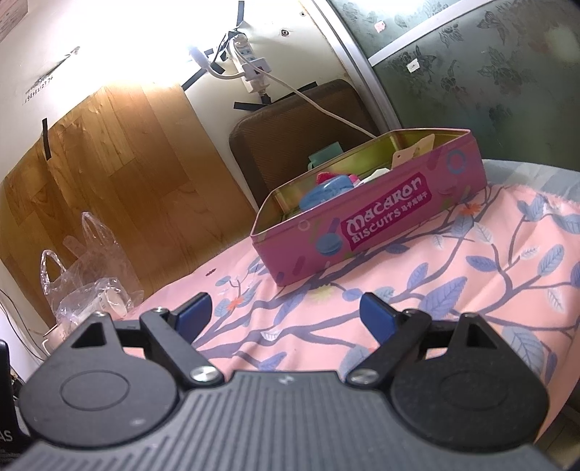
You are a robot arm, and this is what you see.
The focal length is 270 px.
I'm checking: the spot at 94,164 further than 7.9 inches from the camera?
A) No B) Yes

B)

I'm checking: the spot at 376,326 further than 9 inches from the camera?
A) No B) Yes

A)

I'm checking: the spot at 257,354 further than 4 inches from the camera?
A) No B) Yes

B)

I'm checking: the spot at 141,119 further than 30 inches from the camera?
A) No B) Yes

A)

